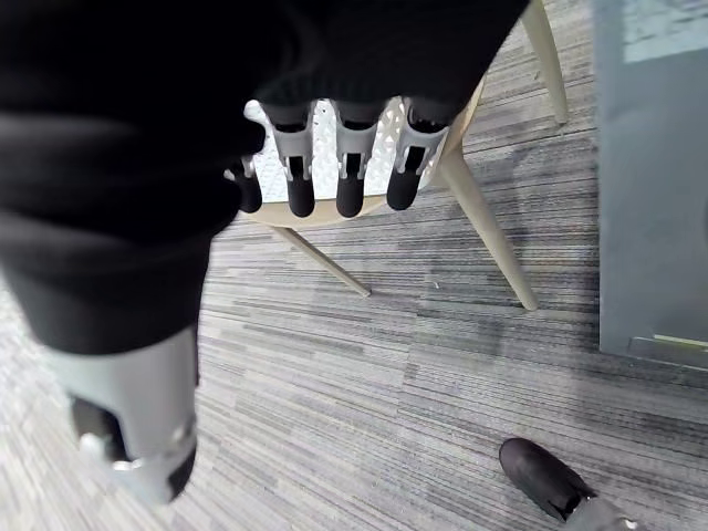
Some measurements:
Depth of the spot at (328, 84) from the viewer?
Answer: 7.1 centimeters.
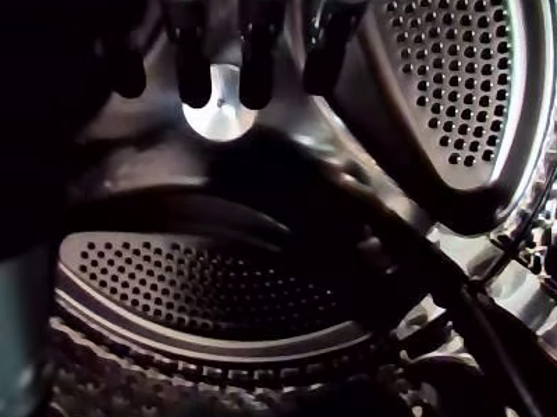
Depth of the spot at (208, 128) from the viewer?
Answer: 17.6 centimeters.
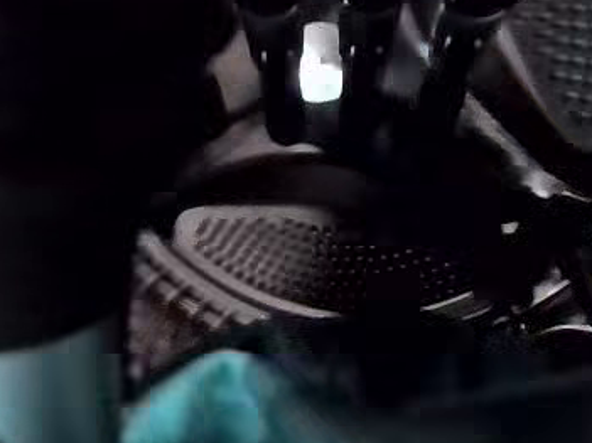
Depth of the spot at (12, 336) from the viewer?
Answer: 6.7 centimeters.
